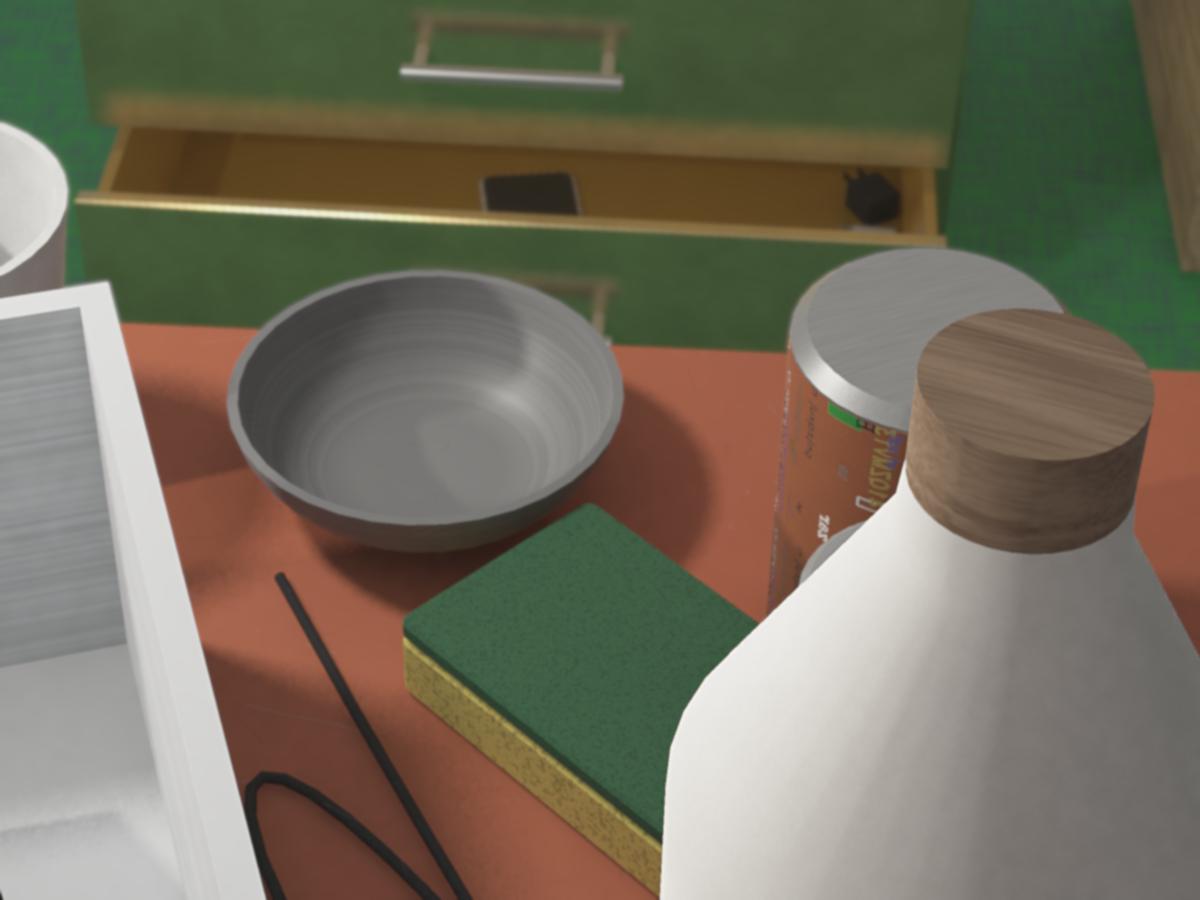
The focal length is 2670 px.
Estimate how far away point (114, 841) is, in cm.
67.6
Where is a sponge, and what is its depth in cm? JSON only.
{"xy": [577, 672], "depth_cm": 69.2}
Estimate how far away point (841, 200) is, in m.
2.028
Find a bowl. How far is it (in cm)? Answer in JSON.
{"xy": [425, 408], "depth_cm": 80.5}
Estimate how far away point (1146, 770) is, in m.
0.354
